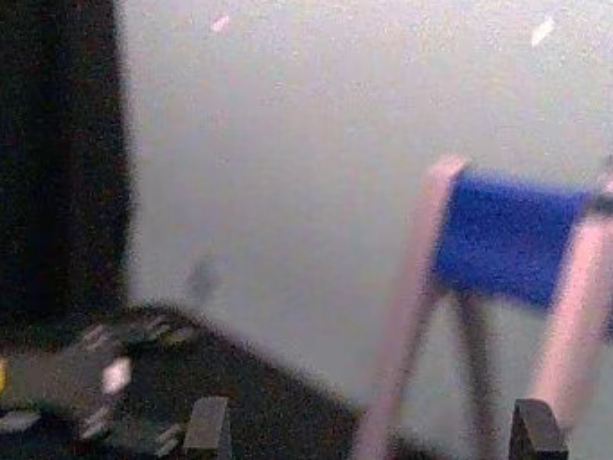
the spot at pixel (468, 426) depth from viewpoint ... 0.599 meters.
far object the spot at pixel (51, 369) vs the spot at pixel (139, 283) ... The spot at pixel (139, 283).
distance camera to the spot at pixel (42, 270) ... 1.064 meters.
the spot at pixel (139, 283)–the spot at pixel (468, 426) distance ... 0.609 meters.
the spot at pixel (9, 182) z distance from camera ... 1.010 meters.
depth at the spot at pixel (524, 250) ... 0.389 meters.
